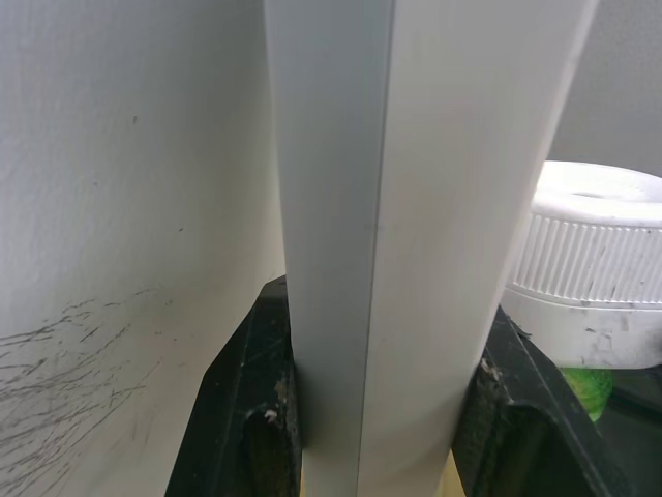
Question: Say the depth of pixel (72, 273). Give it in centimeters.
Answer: 8.1 centimeters

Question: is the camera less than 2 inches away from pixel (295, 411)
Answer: no

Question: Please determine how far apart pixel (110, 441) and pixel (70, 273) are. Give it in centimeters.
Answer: 4.9 centimeters

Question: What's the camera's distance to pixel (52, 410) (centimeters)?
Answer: 8.4 centimeters

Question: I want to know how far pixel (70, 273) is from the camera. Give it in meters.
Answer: 0.080 meters

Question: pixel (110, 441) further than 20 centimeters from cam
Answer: no

